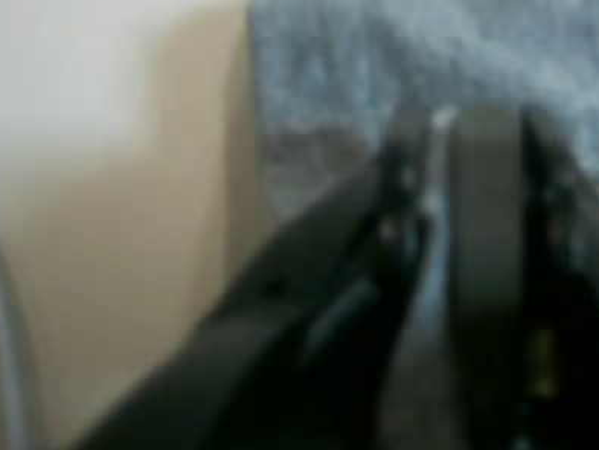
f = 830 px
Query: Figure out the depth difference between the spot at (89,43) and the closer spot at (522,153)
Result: roughly 3.2in
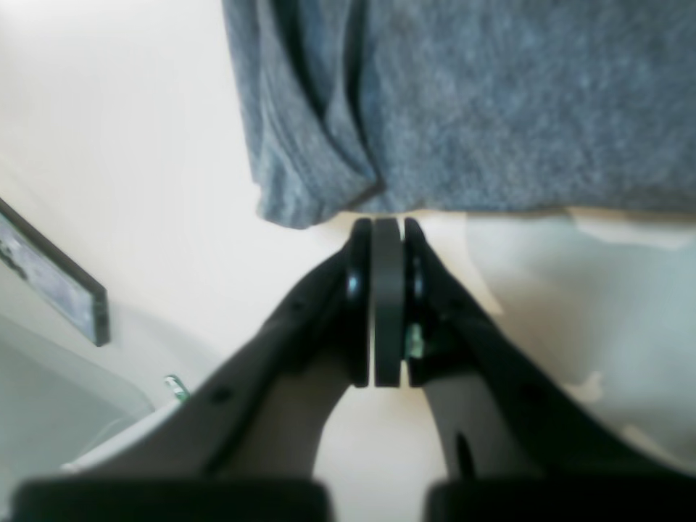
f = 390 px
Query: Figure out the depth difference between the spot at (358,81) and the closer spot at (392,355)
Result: roughly 1.5in
